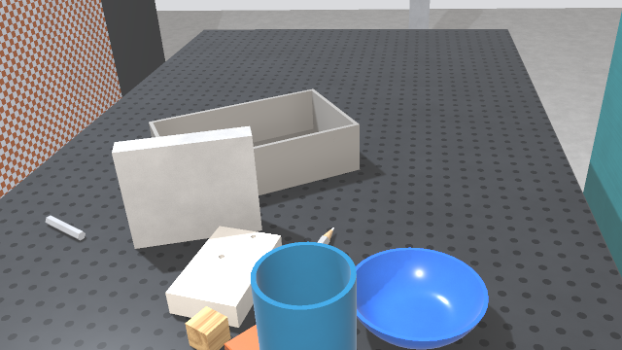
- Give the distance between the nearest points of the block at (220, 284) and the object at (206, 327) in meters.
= 0.006
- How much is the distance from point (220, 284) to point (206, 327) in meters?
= 0.046
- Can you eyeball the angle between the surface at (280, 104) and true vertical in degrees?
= 0
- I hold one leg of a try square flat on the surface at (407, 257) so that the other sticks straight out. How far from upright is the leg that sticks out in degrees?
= 66
